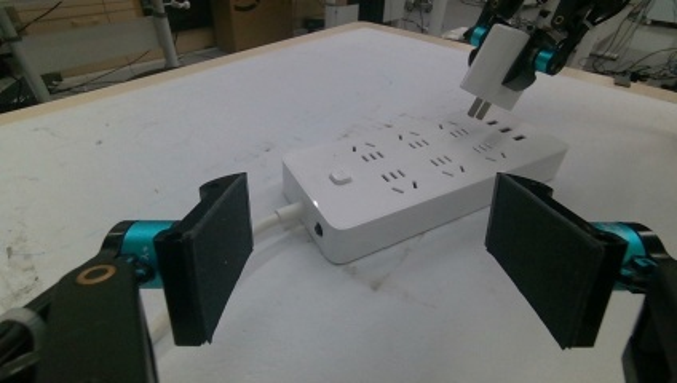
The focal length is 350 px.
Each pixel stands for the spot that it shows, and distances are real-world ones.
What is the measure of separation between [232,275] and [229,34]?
2649 millimetres

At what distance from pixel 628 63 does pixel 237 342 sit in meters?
3.566

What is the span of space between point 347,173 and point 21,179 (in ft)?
0.804

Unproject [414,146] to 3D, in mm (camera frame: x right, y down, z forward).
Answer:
(57, -34, 262)

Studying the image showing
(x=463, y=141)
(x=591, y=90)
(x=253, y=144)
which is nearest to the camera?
(x=463, y=141)

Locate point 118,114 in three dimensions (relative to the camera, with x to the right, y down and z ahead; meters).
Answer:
(-0.221, -0.078, 0.346)

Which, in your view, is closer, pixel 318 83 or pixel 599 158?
pixel 599 158

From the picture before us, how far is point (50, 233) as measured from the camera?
0.216 m

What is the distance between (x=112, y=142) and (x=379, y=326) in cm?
27.7

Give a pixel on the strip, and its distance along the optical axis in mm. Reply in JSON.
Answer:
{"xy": [415, 181], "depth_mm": 227}

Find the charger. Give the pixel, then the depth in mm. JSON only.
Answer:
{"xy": [494, 67], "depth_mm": 243}

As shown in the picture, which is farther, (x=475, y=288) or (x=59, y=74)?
(x=59, y=74)

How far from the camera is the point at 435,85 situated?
440 mm

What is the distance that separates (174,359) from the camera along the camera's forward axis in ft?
0.522

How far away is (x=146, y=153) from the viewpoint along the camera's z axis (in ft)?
0.958

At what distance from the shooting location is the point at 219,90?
1.314 feet

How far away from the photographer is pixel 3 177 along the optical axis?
259mm

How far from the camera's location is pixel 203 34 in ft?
8.072

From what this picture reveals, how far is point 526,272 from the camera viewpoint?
90 millimetres
